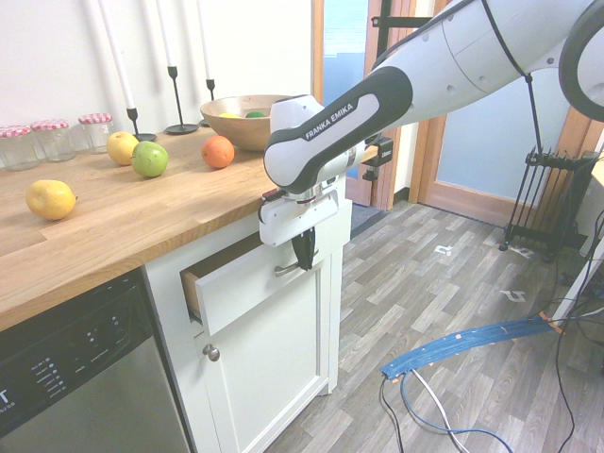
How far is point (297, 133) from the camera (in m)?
0.508
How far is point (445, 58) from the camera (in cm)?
39.7
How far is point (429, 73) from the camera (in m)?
0.408
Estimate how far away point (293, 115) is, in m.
0.618
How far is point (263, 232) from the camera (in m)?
0.678
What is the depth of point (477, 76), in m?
0.400
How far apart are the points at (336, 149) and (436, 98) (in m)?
0.133
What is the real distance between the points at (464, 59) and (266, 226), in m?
0.404
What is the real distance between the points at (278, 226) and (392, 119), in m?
0.314
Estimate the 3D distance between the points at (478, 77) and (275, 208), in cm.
37.8
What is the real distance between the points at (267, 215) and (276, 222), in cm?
2.4
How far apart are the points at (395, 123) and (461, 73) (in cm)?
8.6
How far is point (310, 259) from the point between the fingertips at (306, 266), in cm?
2.3
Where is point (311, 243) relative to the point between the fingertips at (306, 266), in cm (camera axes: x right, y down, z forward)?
1.2, -5.2, -2.3
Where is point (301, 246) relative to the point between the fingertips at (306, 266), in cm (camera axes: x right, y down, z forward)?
-1.0, -4.5, -4.4
